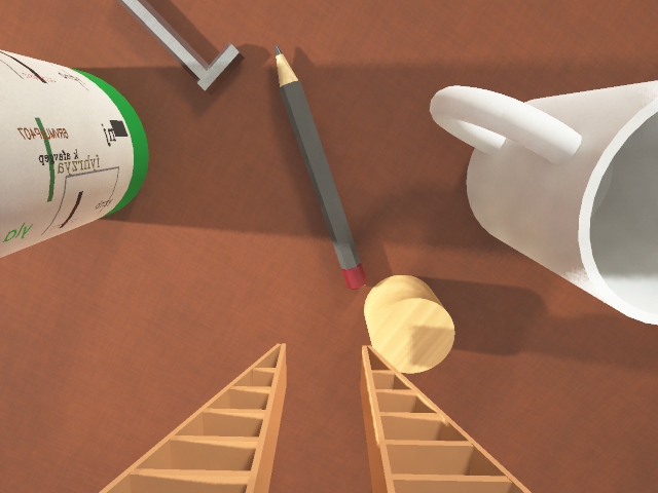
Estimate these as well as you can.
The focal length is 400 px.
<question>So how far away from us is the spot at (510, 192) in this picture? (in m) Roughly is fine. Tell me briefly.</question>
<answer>The spot at (510, 192) sits about 0.14 m away.</answer>
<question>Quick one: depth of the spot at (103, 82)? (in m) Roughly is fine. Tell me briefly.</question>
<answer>Depth: 0.16 m.</answer>
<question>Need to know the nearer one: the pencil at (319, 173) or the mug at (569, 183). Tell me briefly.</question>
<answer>I'd say the mug.</answer>
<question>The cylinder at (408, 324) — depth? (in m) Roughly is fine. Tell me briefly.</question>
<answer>Roughly 0.17 m.</answer>
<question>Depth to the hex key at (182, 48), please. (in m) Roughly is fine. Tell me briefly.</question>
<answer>0.16 m.</answer>
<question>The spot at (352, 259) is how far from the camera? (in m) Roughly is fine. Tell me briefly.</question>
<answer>Close to 0.18 m.</answer>
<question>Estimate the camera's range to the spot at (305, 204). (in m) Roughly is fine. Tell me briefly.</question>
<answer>I'd say 0.18 m.</answer>
